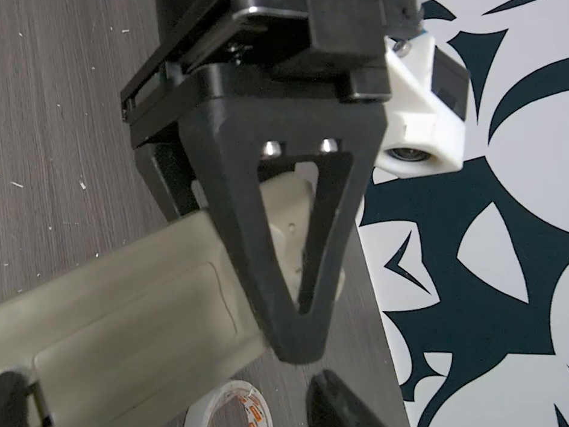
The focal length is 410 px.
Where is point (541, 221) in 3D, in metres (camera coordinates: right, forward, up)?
(0.293, 0.602, -0.001)

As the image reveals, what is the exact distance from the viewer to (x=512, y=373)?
25.12 inches

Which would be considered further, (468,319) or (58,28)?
(468,319)

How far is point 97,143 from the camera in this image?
13.65 inches

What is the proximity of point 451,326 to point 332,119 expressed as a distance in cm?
59.8

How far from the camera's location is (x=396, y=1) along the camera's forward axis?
122 mm

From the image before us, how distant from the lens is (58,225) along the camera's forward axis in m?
0.306

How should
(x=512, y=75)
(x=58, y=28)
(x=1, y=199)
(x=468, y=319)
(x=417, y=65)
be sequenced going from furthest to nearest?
(x=468, y=319) > (x=512, y=75) > (x=58, y=28) > (x=1, y=199) > (x=417, y=65)

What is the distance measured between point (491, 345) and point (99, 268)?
0.634 meters

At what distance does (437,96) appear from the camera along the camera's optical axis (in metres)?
0.187

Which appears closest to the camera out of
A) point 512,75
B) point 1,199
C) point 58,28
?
point 1,199

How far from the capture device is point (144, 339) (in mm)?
109

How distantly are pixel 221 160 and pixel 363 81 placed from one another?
5.1cm

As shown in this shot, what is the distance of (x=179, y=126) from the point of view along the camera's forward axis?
0.117m

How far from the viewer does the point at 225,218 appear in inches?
4.72

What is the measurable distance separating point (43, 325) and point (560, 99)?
0.627m

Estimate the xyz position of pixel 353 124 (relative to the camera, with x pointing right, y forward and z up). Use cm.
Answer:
(1.9, 13.4, 2.6)

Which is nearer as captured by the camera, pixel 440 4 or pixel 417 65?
pixel 417 65

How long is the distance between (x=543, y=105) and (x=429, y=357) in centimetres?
34.8

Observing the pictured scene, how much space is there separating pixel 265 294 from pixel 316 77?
0.062 meters

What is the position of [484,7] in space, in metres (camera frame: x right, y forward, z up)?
(0.251, 0.600, 0.258)

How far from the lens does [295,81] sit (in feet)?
0.394

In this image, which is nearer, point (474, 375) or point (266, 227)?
point (266, 227)
